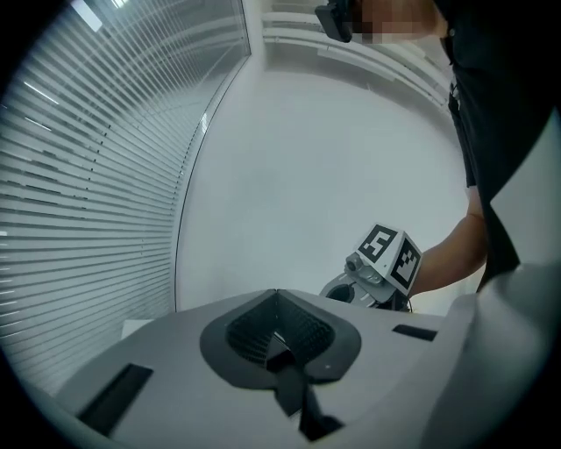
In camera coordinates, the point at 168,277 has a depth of 0.462 m.
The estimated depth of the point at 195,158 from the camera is 0.509 m.
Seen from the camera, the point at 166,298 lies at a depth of 0.442 m.
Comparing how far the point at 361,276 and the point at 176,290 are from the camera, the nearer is the point at 361,276.
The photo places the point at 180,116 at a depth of 0.360 m.
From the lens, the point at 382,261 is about 0.135 m away.
